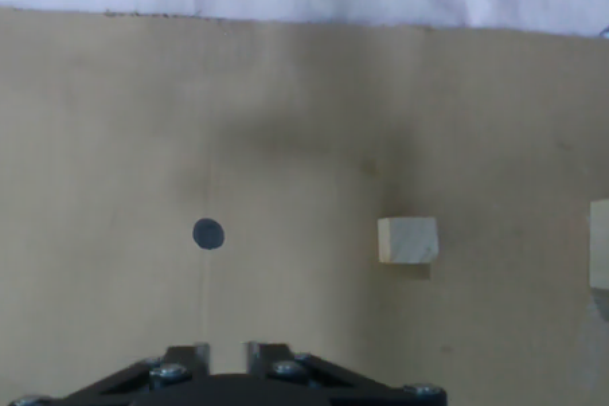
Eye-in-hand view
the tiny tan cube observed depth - 0.395 m
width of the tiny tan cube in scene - 0.038 m
